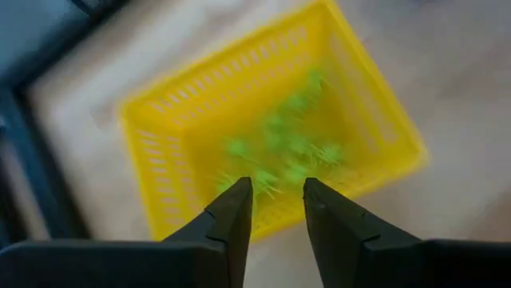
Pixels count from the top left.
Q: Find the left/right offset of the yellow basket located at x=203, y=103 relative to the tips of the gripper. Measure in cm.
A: Left: 5.1 cm.
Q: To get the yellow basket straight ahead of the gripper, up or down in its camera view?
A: Up.
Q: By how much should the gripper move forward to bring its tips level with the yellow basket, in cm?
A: 9.7 cm.
